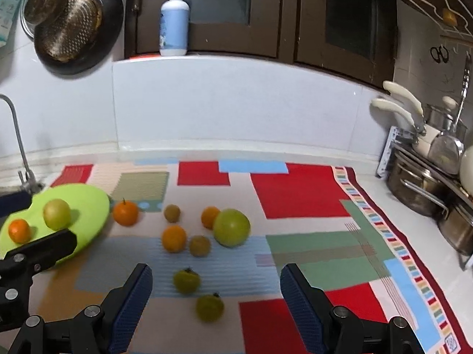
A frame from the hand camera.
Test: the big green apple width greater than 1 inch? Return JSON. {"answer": true}
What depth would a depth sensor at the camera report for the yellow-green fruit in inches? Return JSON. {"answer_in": 10.9}
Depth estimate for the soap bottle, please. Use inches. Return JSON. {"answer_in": 13.1}
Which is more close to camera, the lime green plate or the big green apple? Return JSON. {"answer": "big green apple"}
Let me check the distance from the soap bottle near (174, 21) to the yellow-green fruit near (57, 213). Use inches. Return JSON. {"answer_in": 16.5}
